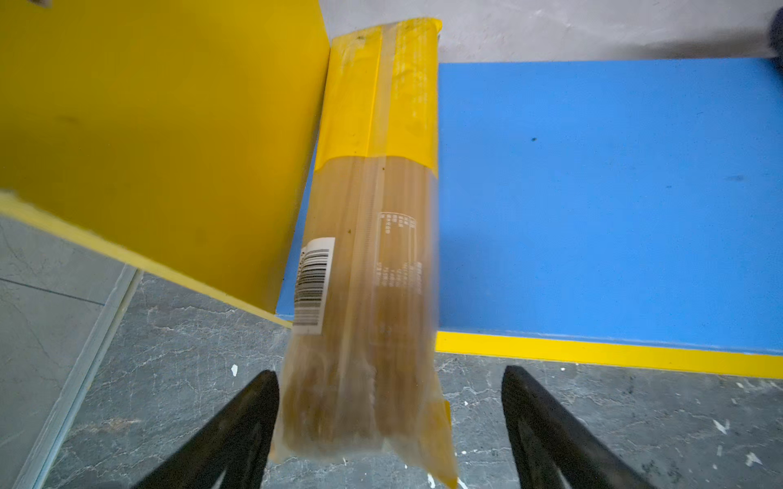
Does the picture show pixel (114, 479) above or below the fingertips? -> In the picture, pixel (114, 479) is below the fingertips.
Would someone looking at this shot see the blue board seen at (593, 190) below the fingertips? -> No.
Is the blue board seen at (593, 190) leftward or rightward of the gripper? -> Easy: right.
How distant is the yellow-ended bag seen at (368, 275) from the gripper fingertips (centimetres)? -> My estimate: 4.3 centimetres.
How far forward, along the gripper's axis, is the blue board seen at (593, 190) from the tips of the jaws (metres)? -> 0.099 metres in the pointing direction.
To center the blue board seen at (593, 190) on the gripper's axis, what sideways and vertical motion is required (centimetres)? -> Shift 12.7 centimetres to the right and 3.3 centimetres up.
